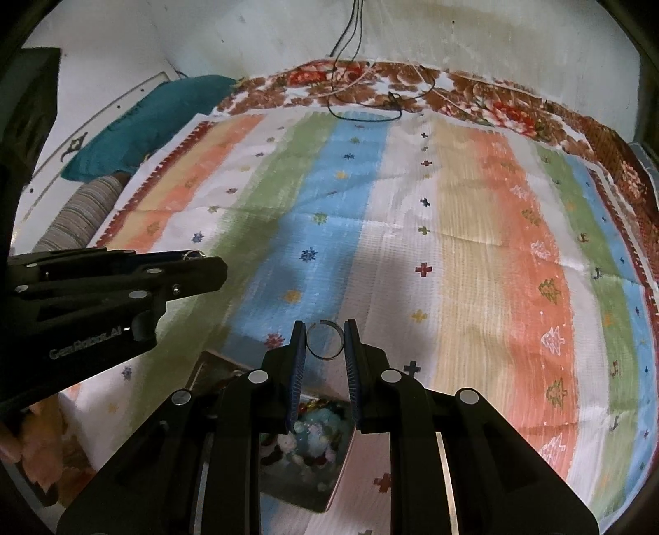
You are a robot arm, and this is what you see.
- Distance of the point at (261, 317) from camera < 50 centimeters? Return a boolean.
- True
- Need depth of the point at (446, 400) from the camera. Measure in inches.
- Approximately 2.7 inches.
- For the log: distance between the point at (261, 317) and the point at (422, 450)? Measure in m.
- Estimated: 0.243 meters.
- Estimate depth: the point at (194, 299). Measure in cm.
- It's roughly 28.8 centimeters from the lens.
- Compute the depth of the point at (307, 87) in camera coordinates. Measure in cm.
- 65.6 centimeters, roughly.
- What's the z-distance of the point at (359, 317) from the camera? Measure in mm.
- Roughly 256 millimeters from the viewpoint.
